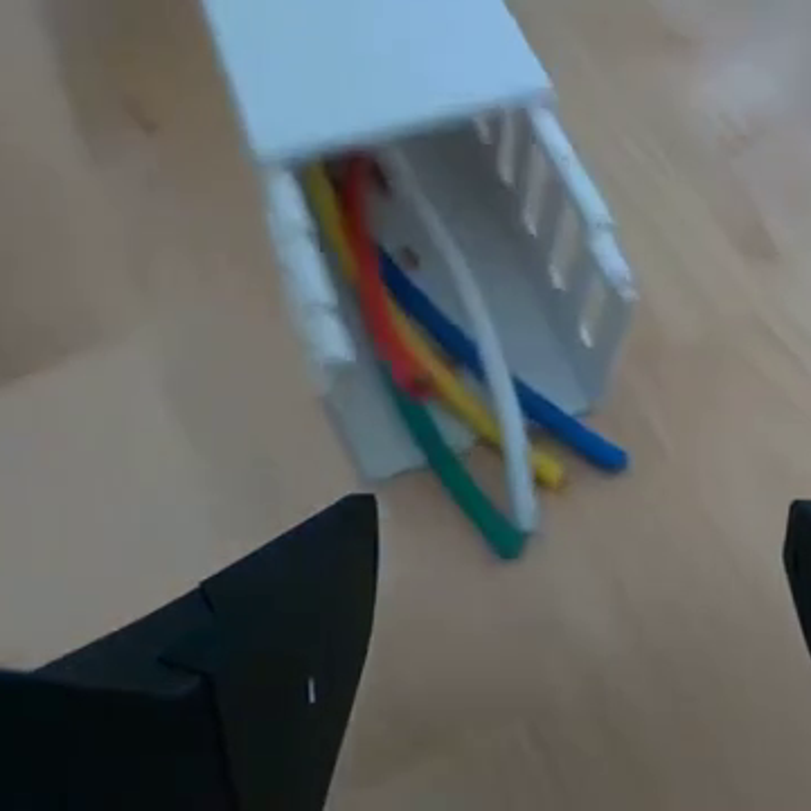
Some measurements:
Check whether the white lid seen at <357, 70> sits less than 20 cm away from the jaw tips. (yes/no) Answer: yes
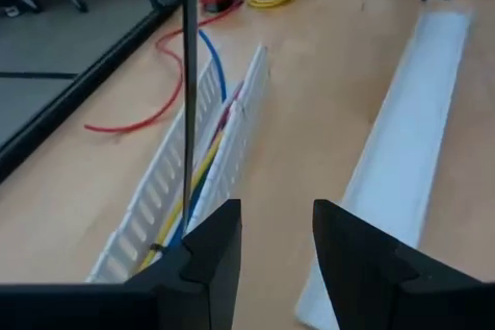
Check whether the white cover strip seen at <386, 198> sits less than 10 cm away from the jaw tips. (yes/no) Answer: no
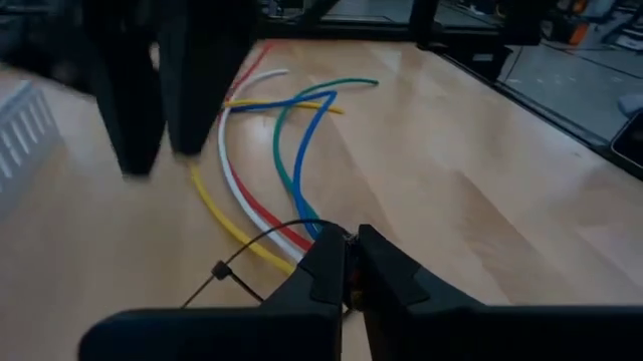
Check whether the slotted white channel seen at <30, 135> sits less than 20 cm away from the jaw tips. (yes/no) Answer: no
